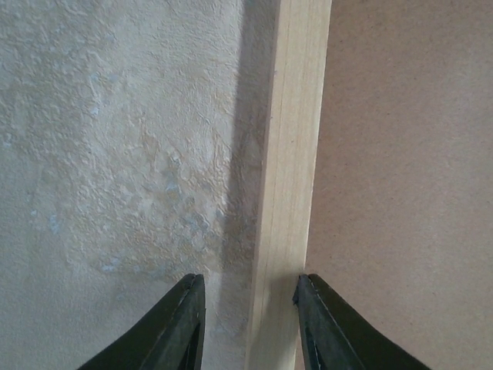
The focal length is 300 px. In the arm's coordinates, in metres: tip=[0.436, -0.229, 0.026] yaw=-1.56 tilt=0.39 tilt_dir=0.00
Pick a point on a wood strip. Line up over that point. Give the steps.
Wood strip: pixel (302, 22)
Spot straight below the gripper: (251, 287)
Gap right in the picture ≈ 0.018 m
Gap up in the picture ≈ 0.085 m
Picture right, in the arm's axes = (cos(yaw), sin(yaw)) = (cos(-1.56), sin(-1.56)) = (0.011, -1.000)
Picture up, in the arm's axes = (-sin(yaw), cos(yaw)) = (1.000, 0.011)
Move = gap right × picture right + gap up × picture up = 0.018 × (0.011, -1.000) + 0.085 × (1.000, 0.011) = (0.085, -0.017) m
New position = tip + move = (0.436, -0.229) + (0.085, -0.017) = (0.521, -0.246) m
Length of the move = √(0.085² + (-0.017)²) = 0.087 m
Lined up before the move (within 0.02 m)? 0.087 ≥ 0.02, so no
